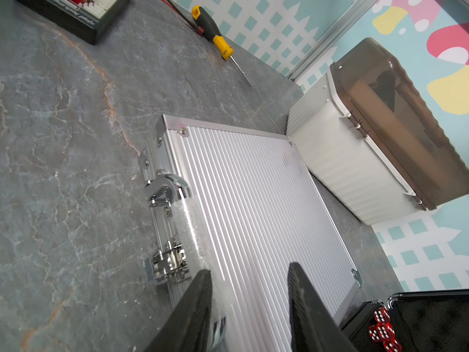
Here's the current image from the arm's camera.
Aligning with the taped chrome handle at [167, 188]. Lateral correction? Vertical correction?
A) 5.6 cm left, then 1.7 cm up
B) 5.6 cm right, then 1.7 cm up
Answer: A
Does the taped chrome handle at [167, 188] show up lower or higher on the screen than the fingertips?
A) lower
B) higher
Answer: B
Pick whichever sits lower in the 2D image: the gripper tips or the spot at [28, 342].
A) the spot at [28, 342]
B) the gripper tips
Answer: A
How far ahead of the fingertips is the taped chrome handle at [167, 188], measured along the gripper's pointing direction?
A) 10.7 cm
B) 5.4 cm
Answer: B
